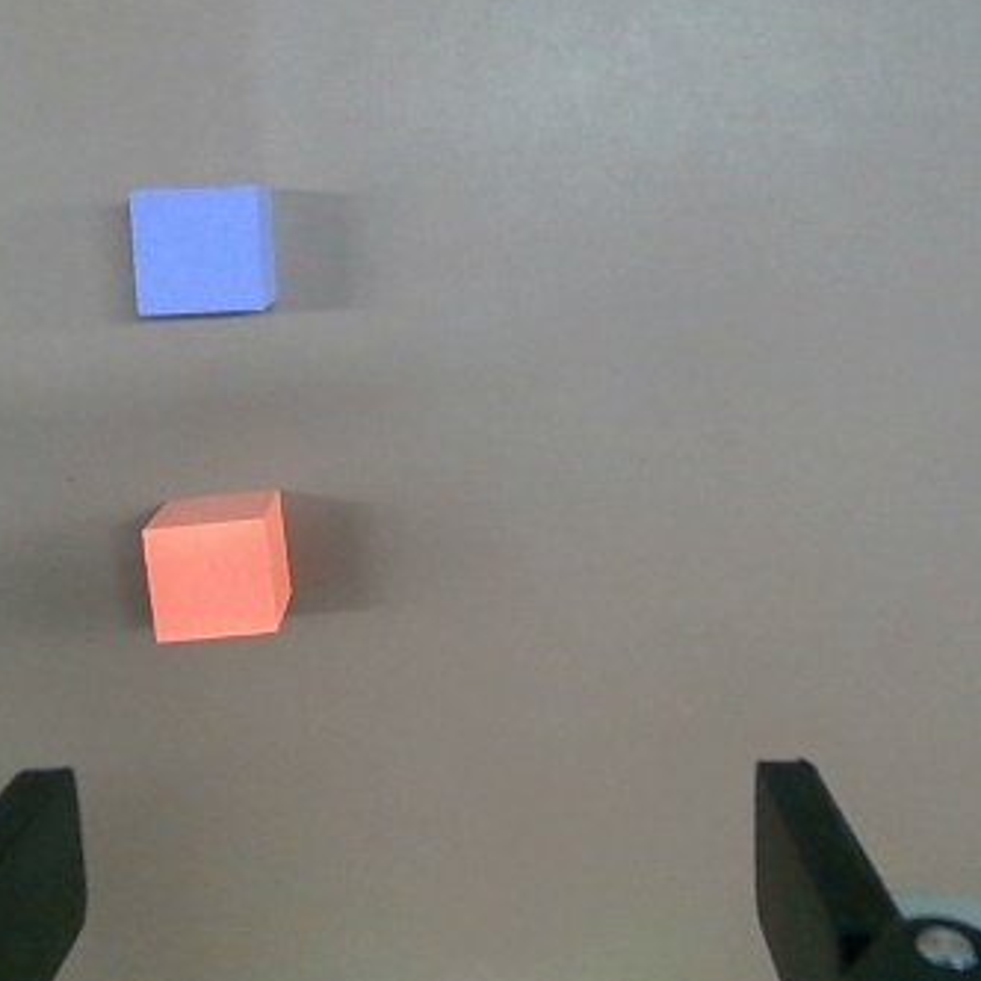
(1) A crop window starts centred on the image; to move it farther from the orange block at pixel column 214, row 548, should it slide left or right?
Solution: Right
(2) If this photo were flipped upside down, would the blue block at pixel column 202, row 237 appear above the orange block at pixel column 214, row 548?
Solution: No
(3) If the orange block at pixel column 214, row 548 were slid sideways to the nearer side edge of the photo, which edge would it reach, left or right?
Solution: Left
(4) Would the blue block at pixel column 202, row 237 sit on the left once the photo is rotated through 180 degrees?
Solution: No
